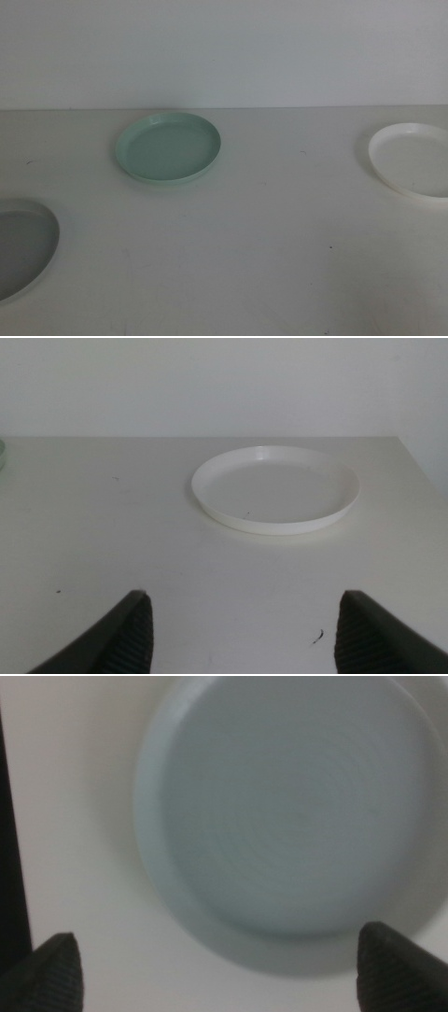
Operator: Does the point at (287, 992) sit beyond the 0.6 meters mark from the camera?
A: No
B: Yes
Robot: A
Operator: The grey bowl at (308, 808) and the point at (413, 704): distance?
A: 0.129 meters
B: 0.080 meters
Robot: B
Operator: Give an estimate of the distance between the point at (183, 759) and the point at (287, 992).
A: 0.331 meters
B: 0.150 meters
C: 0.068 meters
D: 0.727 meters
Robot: B
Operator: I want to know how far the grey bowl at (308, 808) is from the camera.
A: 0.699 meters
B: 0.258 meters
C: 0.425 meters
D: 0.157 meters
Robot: B
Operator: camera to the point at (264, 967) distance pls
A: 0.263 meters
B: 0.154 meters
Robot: A
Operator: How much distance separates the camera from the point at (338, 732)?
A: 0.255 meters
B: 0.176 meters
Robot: A
